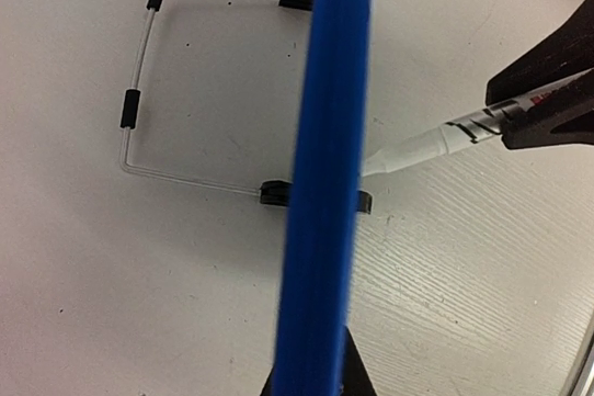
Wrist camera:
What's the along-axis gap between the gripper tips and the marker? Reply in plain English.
41 mm ahead.
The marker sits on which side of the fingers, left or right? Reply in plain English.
right
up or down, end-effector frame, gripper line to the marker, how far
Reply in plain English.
Shift 46 mm up to line up.
